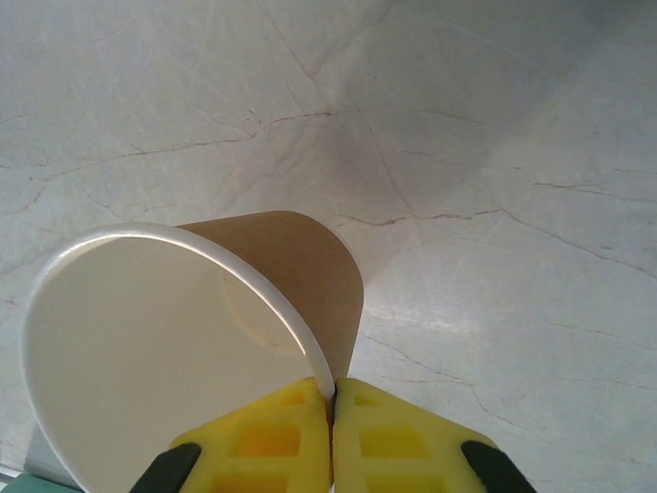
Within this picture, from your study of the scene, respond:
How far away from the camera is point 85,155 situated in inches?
8.22

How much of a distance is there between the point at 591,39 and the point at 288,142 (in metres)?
0.120

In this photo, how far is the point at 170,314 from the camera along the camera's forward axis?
14.9 centimetres

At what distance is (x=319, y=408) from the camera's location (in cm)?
7.5

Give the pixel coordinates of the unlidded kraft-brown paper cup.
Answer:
(299, 267)

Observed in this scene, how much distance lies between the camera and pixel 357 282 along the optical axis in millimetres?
179

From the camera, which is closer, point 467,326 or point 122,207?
point 467,326

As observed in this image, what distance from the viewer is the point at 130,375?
5.19 inches

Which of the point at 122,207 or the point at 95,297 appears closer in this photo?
the point at 95,297

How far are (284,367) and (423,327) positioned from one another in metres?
0.068

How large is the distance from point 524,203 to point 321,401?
5.02 inches

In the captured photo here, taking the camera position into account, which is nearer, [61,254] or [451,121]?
[61,254]

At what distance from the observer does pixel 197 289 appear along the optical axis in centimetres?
16.0

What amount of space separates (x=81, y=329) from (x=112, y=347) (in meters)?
0.014

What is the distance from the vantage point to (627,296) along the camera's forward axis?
0.539ft

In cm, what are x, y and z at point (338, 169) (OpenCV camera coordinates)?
(0.6, -3.4, 17.8)

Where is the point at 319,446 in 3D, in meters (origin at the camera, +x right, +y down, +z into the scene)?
(-0.001, 0.031, 0.063)

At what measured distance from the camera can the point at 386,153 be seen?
171mm
